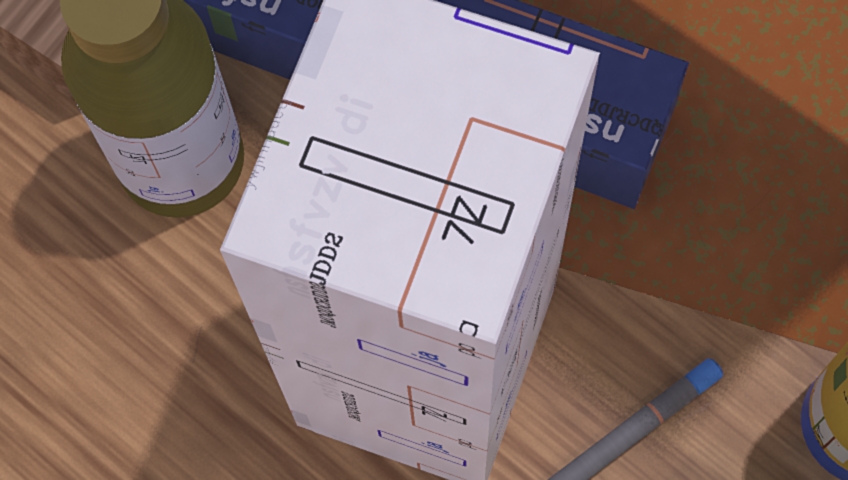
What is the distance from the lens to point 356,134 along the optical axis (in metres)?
0.40

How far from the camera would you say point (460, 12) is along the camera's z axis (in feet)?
1.35

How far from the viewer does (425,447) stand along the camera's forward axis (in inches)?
21.13

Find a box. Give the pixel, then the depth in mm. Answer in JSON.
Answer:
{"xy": [411, 225], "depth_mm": 395}

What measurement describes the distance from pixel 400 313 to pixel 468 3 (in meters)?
0.22

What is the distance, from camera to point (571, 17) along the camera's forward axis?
63.1cm

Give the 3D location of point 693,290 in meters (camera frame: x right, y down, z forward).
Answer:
(0.096, 0.018, 0.597)

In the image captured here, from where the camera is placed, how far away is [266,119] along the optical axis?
62.1 centimetres

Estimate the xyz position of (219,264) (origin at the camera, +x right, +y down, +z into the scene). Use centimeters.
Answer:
(-7.3, 0.9, 60.4)

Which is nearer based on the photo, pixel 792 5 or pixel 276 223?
pixel 276 223

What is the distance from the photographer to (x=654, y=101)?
1.890 ft

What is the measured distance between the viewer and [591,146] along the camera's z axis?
1.874ft

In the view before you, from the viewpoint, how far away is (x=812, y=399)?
563mm

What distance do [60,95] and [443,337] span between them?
0.914ft

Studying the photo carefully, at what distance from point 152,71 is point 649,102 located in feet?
0.57

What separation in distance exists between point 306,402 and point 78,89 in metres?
0.12

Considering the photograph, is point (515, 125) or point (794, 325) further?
point (794, 325)

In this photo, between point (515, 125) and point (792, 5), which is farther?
point (792, 5)
